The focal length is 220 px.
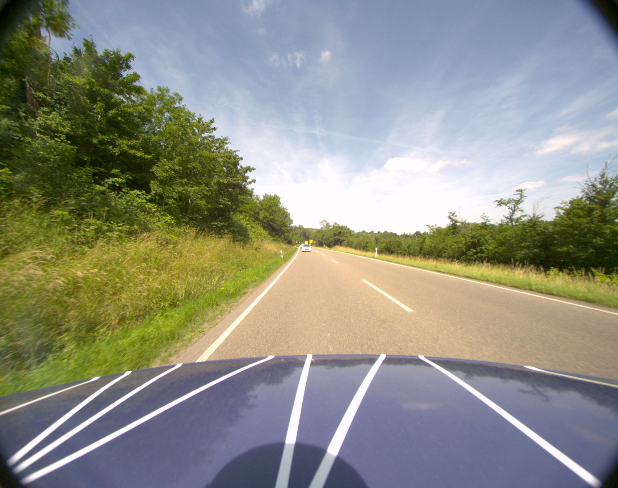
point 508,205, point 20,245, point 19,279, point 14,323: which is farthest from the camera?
point 508,205

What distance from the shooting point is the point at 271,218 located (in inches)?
1814

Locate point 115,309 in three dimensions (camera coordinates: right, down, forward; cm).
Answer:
(-407, 131, 455)

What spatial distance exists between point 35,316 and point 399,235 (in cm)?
4122

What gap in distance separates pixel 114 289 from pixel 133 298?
0.62m

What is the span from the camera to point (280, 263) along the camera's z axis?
1836 cm

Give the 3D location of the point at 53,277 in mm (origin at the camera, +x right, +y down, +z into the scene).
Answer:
(-4991, 600, 4215)

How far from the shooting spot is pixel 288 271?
13.5 meters

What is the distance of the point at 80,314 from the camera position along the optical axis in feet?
12.4

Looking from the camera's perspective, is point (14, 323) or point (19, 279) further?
point (19, 279)

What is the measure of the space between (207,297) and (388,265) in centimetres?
1292

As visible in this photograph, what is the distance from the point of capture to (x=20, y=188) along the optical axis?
6.15m

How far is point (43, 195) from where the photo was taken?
5829mm

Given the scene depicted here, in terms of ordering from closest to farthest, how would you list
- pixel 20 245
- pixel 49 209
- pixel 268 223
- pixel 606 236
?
1. pixel 20 245
2. pixel 49 209
3. pixel 606 236
4. pixel 268 223

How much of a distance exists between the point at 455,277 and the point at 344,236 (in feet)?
175

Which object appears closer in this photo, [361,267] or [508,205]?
[361,267]

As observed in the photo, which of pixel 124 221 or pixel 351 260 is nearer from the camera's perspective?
pixel 124 221

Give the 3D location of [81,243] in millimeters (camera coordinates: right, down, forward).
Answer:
(-6196, -72, 5869)

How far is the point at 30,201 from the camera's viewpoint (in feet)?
18.7

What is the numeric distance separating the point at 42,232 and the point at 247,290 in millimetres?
5400

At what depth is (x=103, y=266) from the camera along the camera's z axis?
5.10m

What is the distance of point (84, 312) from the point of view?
4.02 metres

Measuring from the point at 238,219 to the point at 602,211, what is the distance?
29141 mm
